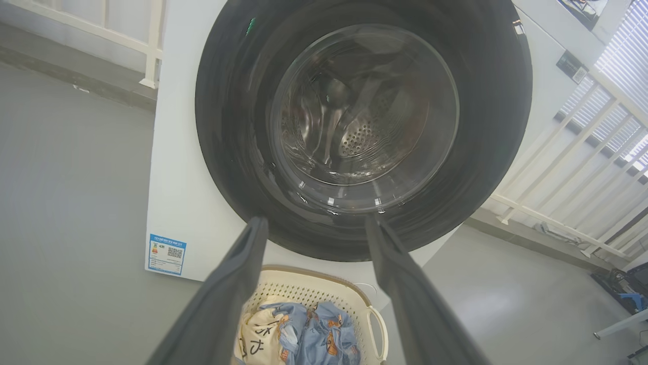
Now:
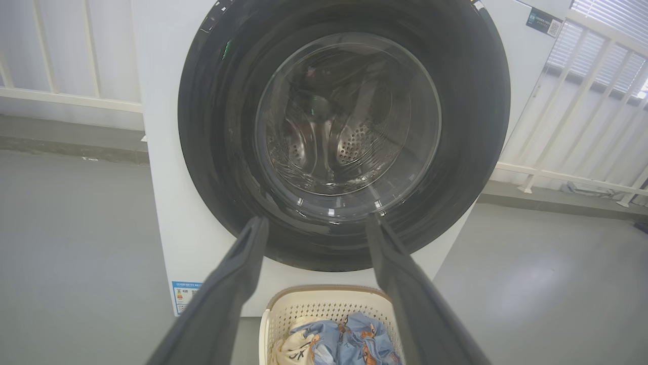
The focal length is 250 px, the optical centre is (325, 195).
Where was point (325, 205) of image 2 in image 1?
[326, 193]
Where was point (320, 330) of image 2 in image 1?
[289, 312]
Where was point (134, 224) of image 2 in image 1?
[116, 168]
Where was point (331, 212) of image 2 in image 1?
[330, 201]
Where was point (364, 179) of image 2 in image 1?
[368, 174]
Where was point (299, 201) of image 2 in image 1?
[301, 184]
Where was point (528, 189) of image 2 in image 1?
[505, 221]
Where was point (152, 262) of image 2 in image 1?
[129, 210]
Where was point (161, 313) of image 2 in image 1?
[131, 263]
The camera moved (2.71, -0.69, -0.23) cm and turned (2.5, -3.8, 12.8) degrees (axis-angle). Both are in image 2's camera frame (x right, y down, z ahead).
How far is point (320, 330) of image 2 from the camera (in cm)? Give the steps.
Same point in image 1: (289, 312)
Lens distortion: small
With the camera's turn undone = (289, 312) rotated by (-2.5, 3.8, -12.8) degrees = (333, 328)
Parallax in x = 333 - 320 = 13 px
Pixels from centre = 333 - 325 = 8 px
Depth = (focal length * move right - pixels from centre * move ahead) / parallax = (250 * 2.71 - 8 * (-0.23)) / 13 = (677.5 - (-1.84)) / 13 = 679.34 / 13 = 52.3 cm
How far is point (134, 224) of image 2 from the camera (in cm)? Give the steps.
Same point in image 1: (116, 168)
Lens distortion: too large to triangulate
Estimated depth ~ 80.2 cm
